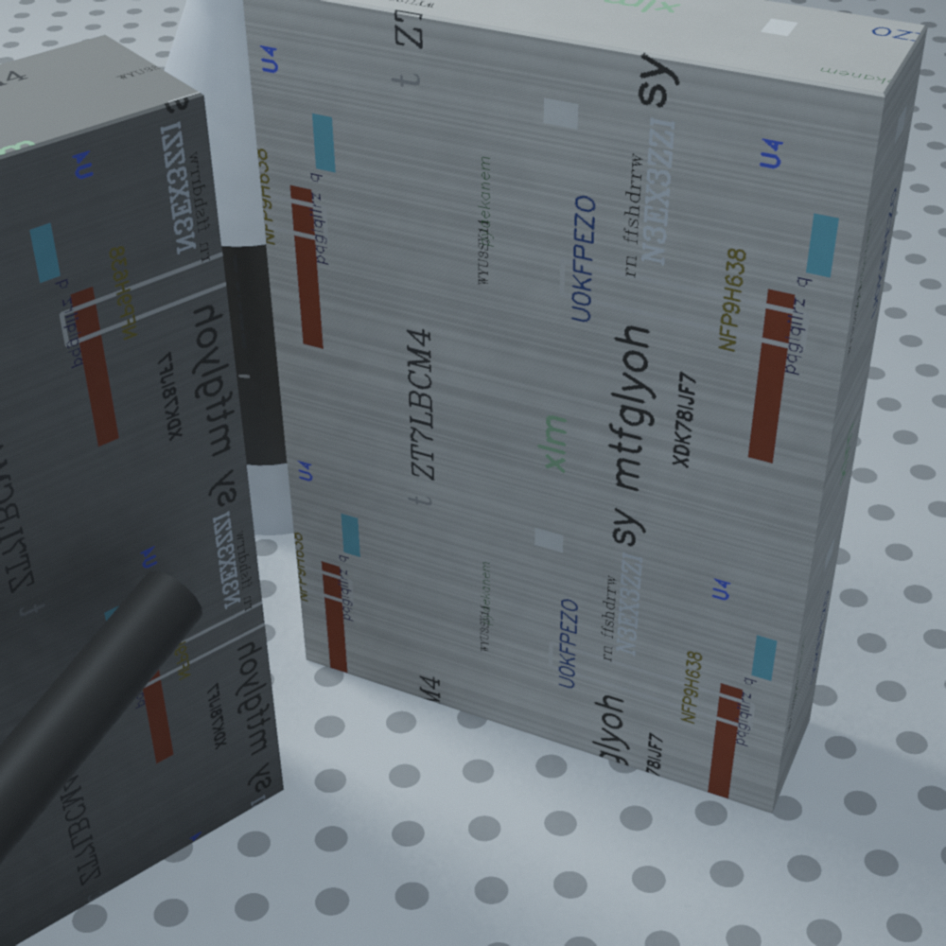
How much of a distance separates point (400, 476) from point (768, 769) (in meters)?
0.172

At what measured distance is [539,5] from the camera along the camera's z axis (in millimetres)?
483

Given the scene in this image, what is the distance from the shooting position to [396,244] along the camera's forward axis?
52.9 centimetres

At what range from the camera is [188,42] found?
620mm

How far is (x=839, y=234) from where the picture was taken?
459mm

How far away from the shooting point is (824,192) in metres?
0.454

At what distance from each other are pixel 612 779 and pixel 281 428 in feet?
0.692

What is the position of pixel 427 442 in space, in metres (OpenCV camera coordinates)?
(-0.016, -0.011, 0.573)

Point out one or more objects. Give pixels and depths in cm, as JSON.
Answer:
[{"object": "box", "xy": [580, 352], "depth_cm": 52.2}]

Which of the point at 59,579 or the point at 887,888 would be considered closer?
the point at 59,579

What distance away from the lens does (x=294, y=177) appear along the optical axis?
1.744 ft

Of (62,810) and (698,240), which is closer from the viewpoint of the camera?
(698,240)

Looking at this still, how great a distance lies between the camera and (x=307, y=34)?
1.634 feet

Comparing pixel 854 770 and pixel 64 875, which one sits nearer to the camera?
pixel 64 875

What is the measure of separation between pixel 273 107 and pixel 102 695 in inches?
7.63

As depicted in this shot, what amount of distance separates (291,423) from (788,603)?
19.1 centimetres

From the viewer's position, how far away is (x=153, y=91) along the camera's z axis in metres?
0.445

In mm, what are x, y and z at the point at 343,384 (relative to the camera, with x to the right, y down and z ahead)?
(-46, -31, 575)
